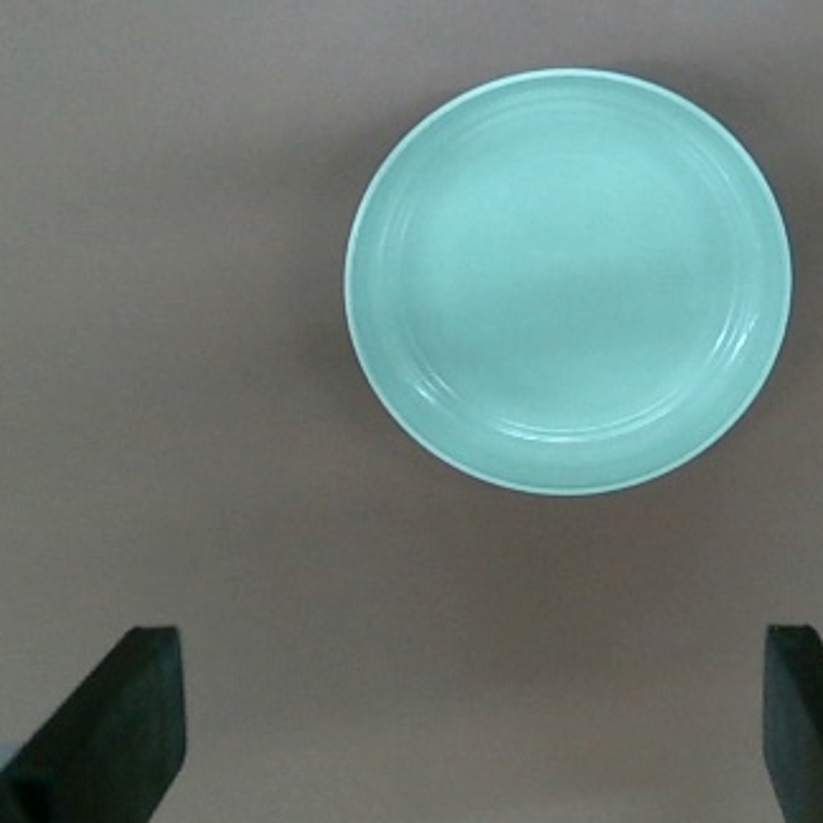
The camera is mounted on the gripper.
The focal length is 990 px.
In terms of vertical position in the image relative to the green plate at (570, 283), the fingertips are further down.
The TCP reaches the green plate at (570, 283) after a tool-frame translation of 0.02 m right, 0.03 m up and 0.30 m forward.
